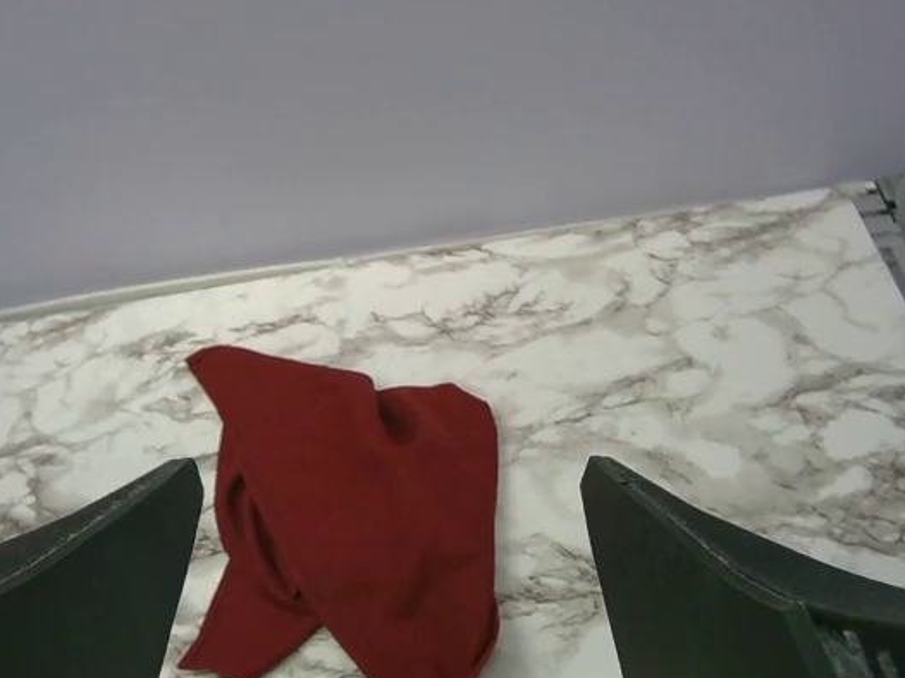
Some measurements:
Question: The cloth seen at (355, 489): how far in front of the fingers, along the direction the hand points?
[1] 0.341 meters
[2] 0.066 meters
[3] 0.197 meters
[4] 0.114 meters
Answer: 3

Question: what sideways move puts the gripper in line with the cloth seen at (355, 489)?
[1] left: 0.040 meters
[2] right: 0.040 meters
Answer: 1

